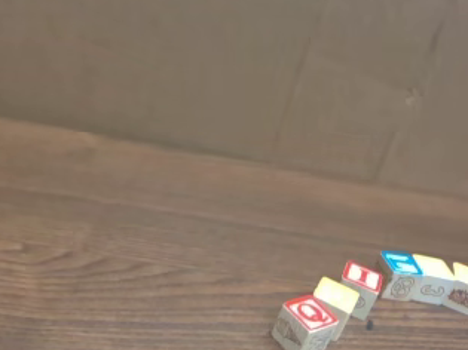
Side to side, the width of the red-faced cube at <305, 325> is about 4 cm.
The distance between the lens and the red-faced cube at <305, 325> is 32 cm.
